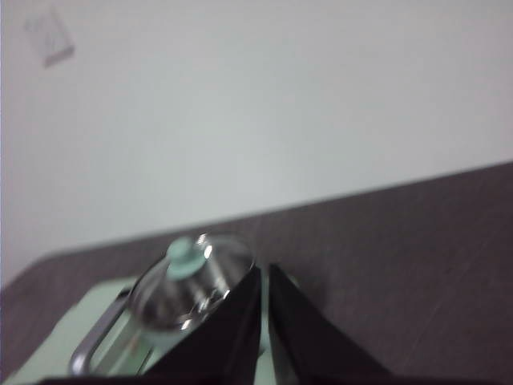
Along the camera's viewing axis, the lid at (191, 281) is 0.395 m out.
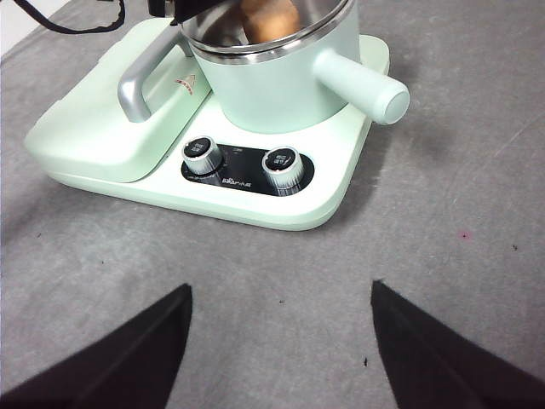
Along the camera's viewing axis, the potato at (268, 17) is 0.345 m out.
